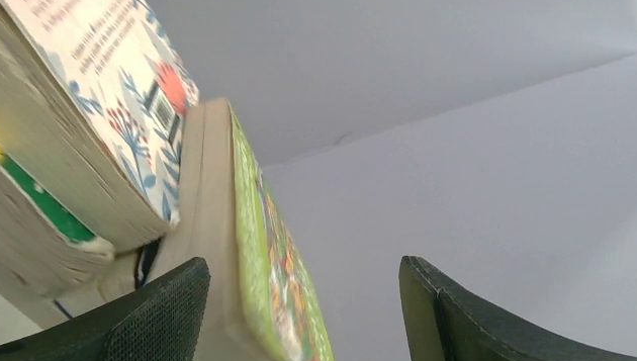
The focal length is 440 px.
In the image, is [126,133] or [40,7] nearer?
[40,7]

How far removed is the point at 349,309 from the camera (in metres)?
0.750

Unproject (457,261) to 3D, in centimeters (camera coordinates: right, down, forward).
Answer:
(23.3, 13.6, 72.5)

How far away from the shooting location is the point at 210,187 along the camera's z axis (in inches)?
7.37

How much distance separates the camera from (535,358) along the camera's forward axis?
0.202 feet

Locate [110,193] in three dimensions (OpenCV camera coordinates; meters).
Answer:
(-0.073, 0.005, 0.155)

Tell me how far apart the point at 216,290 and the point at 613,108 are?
80.1cm

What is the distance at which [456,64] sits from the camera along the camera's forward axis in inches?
27.64

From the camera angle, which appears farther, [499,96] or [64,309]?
[499,96]

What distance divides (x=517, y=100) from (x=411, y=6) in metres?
0.318

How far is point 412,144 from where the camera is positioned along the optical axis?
0.814 metres

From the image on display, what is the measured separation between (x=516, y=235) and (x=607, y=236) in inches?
5.23

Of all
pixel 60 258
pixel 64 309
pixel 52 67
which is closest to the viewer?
pixel 52 67

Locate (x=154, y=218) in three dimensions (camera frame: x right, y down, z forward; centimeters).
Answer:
(-6.2, 1.5, 16.5)

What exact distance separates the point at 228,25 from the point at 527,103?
534 millimetres

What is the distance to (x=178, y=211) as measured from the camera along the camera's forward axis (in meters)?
0.179

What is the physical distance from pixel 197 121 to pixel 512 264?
0.628 m

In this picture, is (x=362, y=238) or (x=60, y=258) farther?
(x=362, y=238)

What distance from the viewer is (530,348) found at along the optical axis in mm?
69

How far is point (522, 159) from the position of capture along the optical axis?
74.8cm

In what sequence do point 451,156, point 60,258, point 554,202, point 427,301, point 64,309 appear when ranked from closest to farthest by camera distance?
point 427,301, point 60,258, point 64,309, point 554,202, point 451,156

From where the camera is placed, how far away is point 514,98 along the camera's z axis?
787 millimetres

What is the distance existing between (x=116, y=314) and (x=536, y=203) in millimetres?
746
